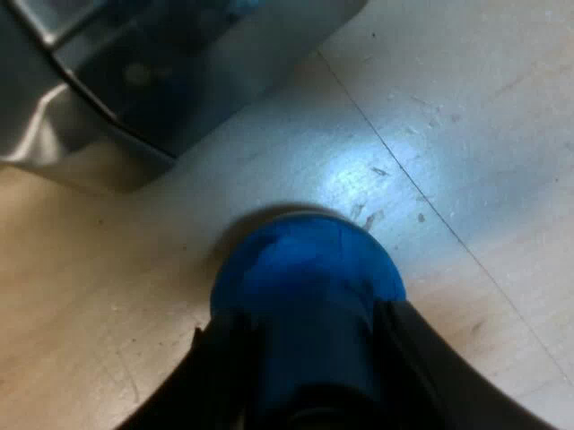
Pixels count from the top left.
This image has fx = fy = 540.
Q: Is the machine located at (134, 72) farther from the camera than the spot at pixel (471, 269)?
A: No.
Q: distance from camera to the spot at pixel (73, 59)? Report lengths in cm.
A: 8.9 cm.
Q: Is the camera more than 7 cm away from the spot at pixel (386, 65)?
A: Yes.
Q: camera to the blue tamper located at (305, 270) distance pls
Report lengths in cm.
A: 11.9 cm.
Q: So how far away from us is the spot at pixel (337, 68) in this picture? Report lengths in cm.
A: 14.6 cm.
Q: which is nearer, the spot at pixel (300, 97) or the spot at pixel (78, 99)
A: The spot at pixel (78, 99).
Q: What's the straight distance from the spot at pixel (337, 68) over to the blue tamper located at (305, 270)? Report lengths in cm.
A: 5.9 cm.
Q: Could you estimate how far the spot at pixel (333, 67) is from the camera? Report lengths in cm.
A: 14.6 cm.
